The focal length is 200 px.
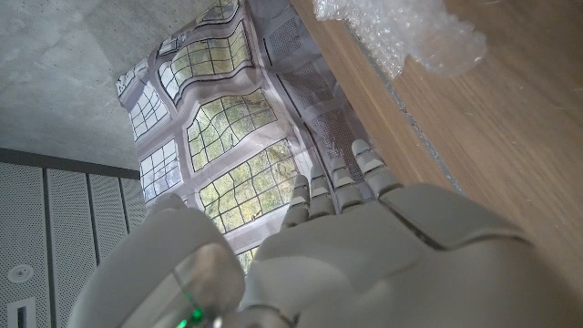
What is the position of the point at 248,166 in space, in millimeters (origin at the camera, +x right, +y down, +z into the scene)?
(-115, -9, 602)

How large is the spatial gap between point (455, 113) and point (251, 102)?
548 millimetres

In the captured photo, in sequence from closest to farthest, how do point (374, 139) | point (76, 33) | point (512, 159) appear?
point (512, 159), point (374, 139), point (76, 33)

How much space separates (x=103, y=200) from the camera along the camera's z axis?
1.335 metres

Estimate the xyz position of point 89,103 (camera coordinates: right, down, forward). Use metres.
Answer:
(-0.995, -0.306, 1.022)

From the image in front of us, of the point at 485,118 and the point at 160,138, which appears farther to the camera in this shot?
the point at 160,138

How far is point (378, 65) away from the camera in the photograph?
0.321m

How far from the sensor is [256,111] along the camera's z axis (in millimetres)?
621

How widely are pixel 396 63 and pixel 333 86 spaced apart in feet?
1.299

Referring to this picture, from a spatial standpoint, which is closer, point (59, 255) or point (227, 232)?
point (227, 232)

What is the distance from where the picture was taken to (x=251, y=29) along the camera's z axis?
733 mm

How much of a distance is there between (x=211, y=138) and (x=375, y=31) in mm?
569

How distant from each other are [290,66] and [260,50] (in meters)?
0.135

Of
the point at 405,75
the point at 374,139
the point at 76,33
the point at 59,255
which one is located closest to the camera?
the point at 405,75

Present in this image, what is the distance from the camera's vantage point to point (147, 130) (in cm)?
84.6

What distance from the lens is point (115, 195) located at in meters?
1.410

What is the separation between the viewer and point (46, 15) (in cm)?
69.8

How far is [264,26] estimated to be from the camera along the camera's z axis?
744 mm

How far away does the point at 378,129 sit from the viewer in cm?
46.6

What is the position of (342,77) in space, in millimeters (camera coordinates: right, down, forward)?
(151, -230, 555)

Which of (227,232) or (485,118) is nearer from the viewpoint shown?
(485,118)

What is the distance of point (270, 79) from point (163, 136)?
0.468 meters

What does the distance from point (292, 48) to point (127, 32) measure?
69.6 centimetres
